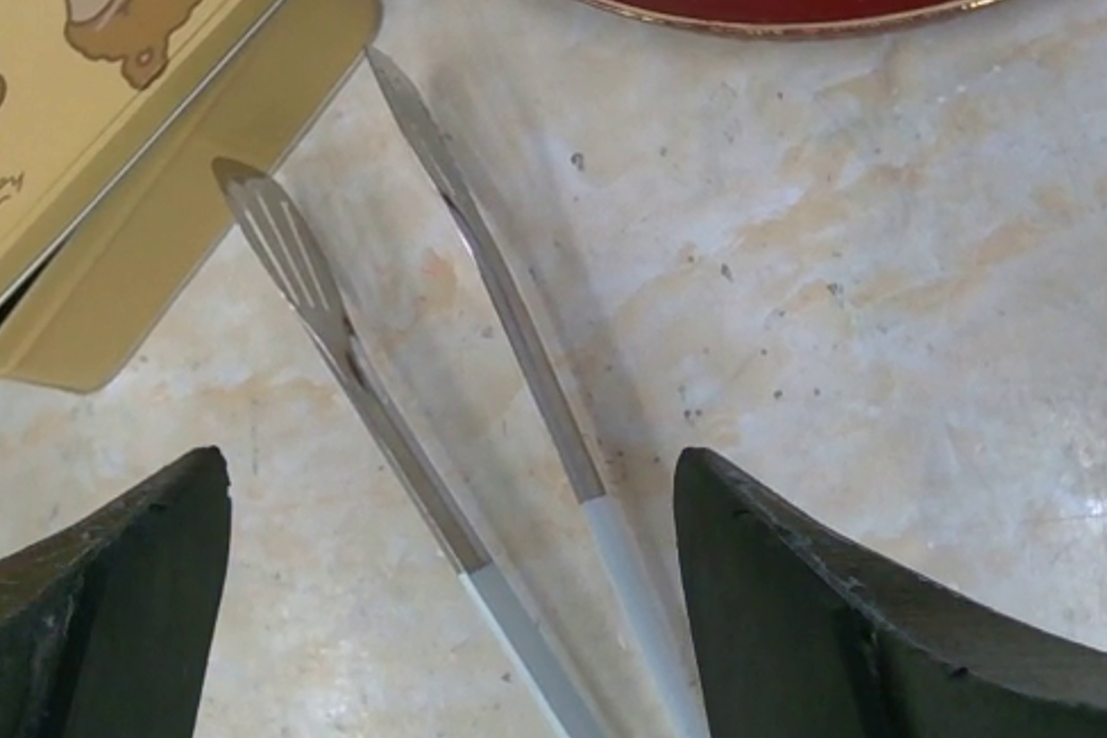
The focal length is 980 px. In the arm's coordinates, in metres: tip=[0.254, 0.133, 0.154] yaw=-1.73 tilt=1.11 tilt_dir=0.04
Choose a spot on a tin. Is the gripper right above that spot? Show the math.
Tin: pixel (200, 173)
Going straight down, the gripper lands at: (648, 502)
Gap right in the picture ≈ -0.128 m
Gap up in the picture ≈ 0.101 m
Picture right, in the arm's axes = (cos(yaw), sin(yaw)) = (cos(-1.73), sin(-1.73)) = (-0.159, -0.987)
Picture up, in the arm's axes = (-sin(yaw), cos(yaw)) = (0.987, -0.159)
Move = gap right × picture right + gap up × picture up = -0.128 × (-0.159, -0.987) + 0.101 × (0.987, -0.159) = (0.120, 0.110) m
Goal = tip + move = (0.254, 0.133) + (0.120, 0.110) = (0.374, 0.243) m
Length of the move = √(0.120² + 0.110²) = 0.163 m
Lined up (within 0.02 m)? 0.163 ≥ 0.02, so no
